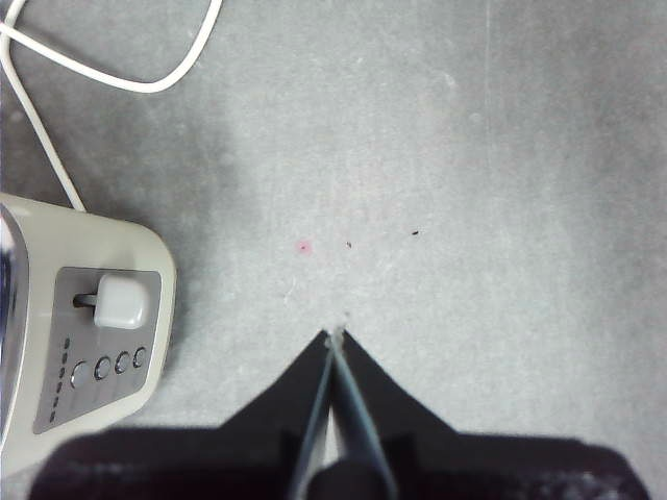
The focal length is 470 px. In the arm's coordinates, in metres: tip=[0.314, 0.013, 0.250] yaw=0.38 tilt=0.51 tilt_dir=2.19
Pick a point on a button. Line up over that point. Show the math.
Button: at (102, 367)
Where the gripper would land: (377, 319)
Offset right in the image ≈ -0.152 m
Offset up in the image ≈ -0.027 m
Image right, in the arm's axes = (cos(yaw), sin(yaw)) = (cos(0.38), sin(0.38)) = (0.929, 0.371)
Image up, in the arm's axes = (-sin(yaw), cos(yaw)) = (-0.371, 0.929)
Move = offset right × image right + offset up × image up = -0.152 × (0.929, 0.371) + (-0.027) × (-0.371, 0.929) = (-0.131, -0.081) m
Goal = tip + move = (0.314, 0.013) + (-0.131, -0.081) = (0.183, -0.068) m
Distance to move = √((-0.131)² + (-0.081)²) = 0.154 m
Already lined up (within 0.02 m)? 0.154 ≥ 0.02, so no
